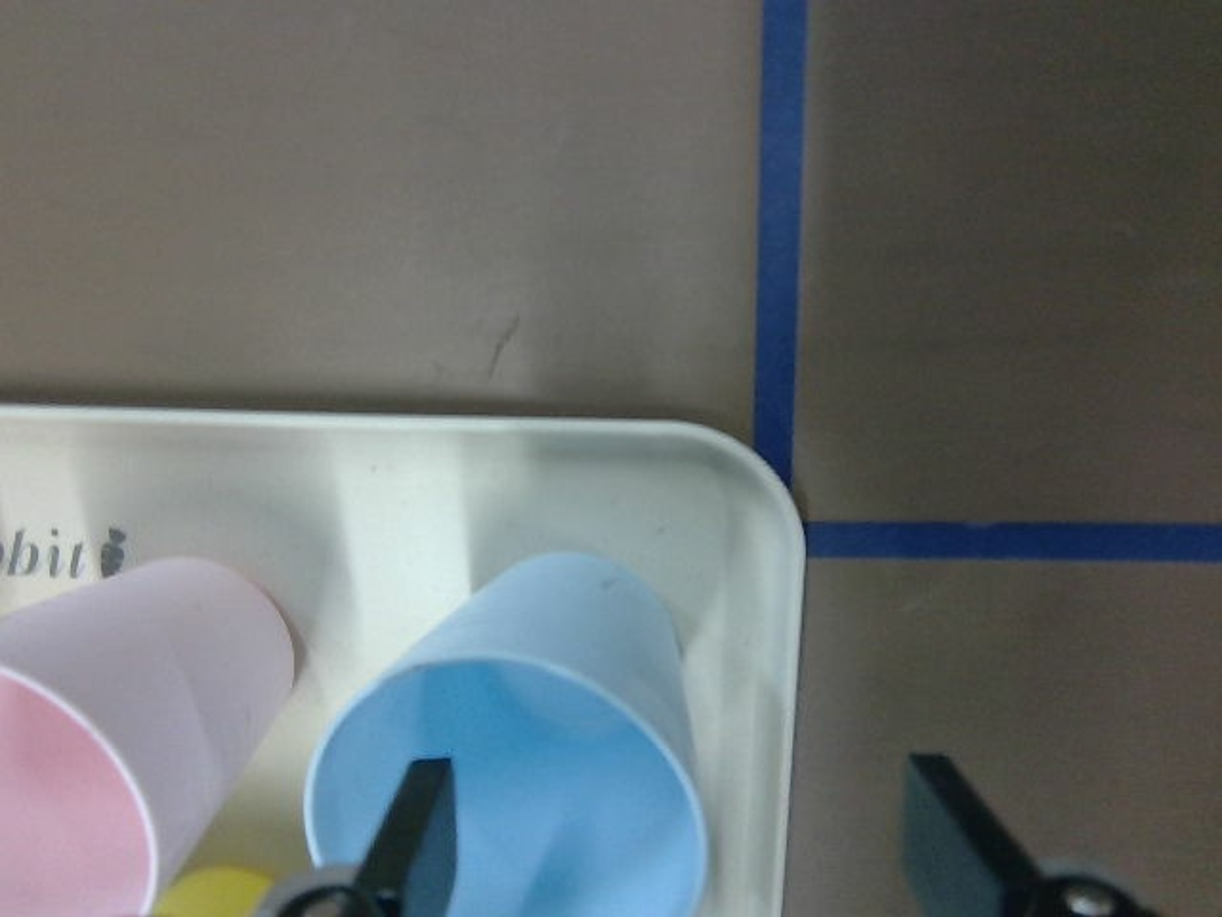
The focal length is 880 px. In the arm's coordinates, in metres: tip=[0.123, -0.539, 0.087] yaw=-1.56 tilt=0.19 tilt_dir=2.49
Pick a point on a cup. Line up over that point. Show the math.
Cup: pixel (146, 679)
Spot straight below the gripper: (686, 747)
Error right in the picture ~ -0.115 m
Error up in the picture ~ 0.005 m
Picture right, in the arm's axes = (cos(yaw), sin(yaw)) = (cos(-1.56), sin(-1.56)) = (0.011, -1.000)
Picture up, in the arm's axes = (-sin(yaw), cos(yaw)) = (1.000, 0.011)
Move = error right * picture right + error up * picture up = -0.115 * (0.011, -1.000) + 0.005 * (1.000, 0.011) = (0.004, 0.115) m
Goal = tip + move = (0.123, -0.539) + (0.004, 0.115) = (0.127, -0.424) m
Length of the move = sqrt(0.004**2 + 0.115**2) = 0.115 m
Lined up already (within 0.02 m)? 0.115 >= 0.02, so no
